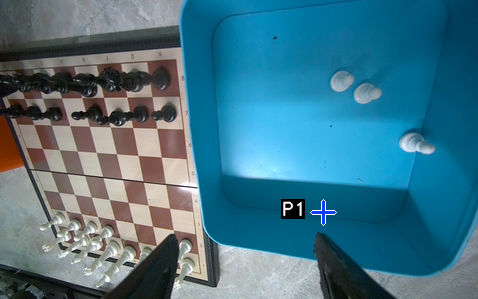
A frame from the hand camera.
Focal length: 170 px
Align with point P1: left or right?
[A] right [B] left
A
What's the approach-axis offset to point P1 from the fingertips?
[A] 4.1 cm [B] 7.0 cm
B
